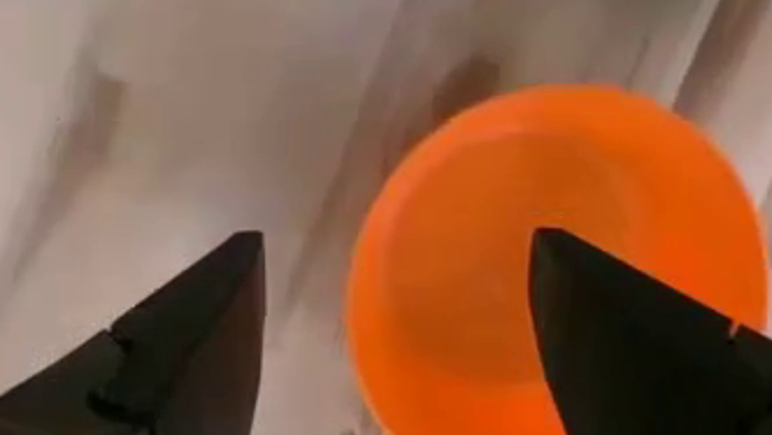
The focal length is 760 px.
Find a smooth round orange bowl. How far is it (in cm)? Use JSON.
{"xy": [570, 157], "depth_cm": 24.1}
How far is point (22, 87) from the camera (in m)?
0.233
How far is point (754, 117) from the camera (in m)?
0.255
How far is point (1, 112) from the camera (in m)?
0.233
